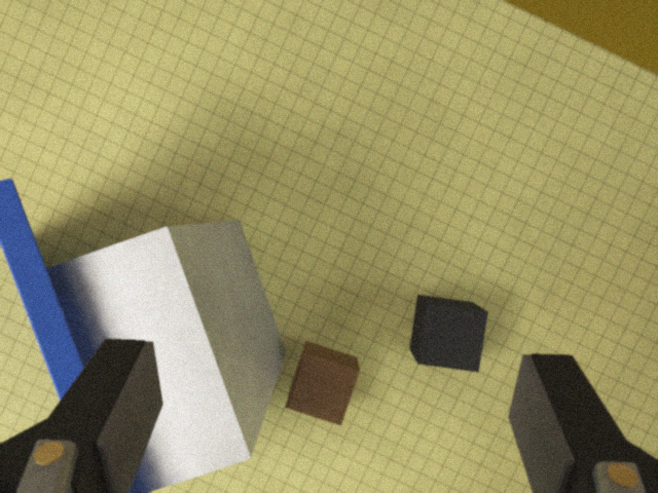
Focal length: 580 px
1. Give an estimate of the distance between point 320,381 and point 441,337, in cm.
6
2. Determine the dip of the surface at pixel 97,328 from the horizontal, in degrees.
0
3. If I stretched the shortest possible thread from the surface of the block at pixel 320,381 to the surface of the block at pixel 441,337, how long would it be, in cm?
3
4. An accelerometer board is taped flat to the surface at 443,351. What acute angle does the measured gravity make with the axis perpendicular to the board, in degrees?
0
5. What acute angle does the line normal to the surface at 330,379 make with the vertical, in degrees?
0
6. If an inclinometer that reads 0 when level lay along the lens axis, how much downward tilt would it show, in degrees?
87
